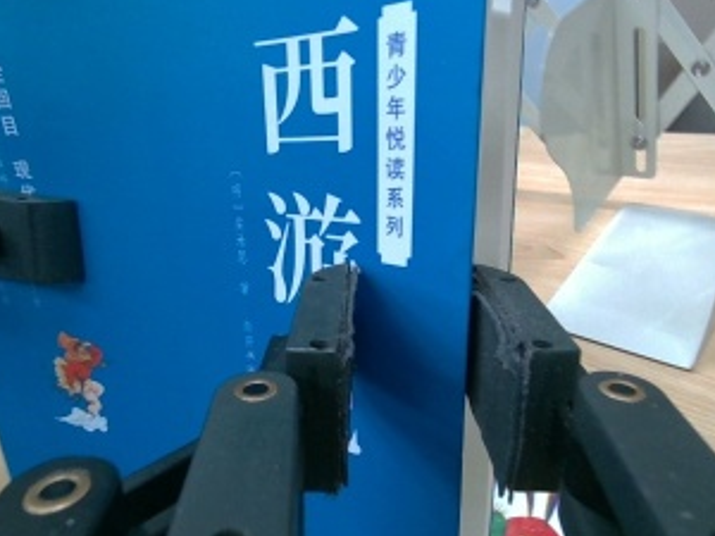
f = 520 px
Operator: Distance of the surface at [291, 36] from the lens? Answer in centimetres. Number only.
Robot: 9.2
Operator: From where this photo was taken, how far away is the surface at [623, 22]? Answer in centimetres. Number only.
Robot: 30.2
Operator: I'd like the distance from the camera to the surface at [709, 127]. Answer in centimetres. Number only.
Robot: 40.9
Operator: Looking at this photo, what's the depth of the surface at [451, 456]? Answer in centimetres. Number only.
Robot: 9.5
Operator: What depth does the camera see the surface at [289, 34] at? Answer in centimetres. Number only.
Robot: 9.2
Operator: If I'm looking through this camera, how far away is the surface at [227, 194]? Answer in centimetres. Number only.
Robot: 11.1
